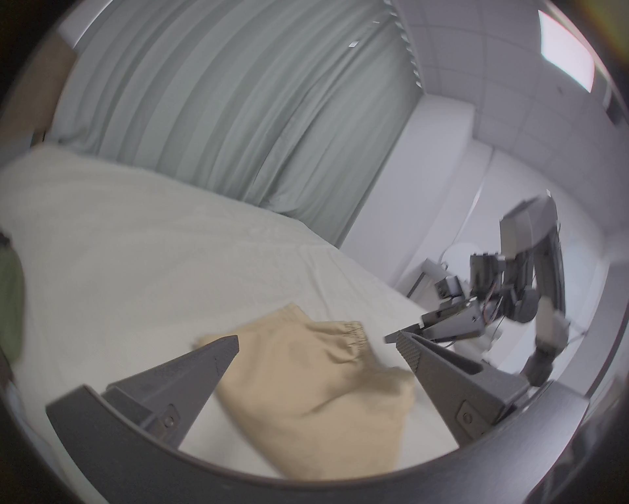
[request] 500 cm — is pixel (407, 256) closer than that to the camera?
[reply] Yes.
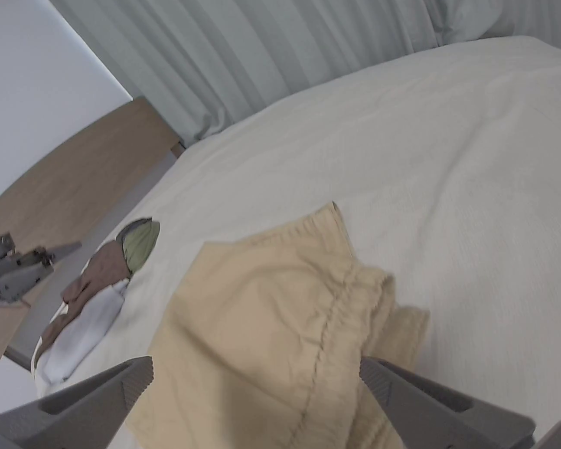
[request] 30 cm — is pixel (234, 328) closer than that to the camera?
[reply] Yes.
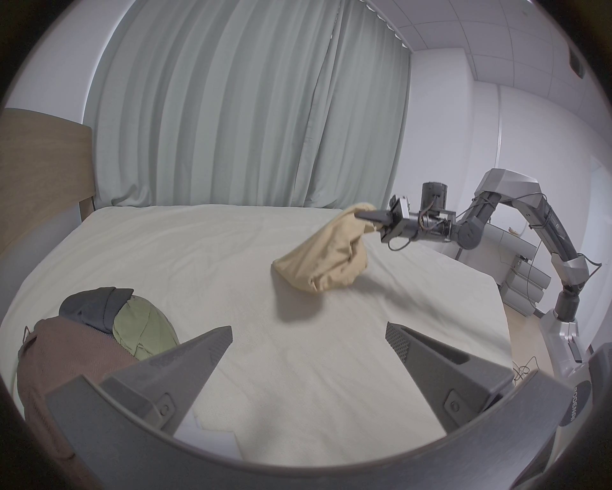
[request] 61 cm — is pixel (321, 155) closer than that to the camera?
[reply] No.
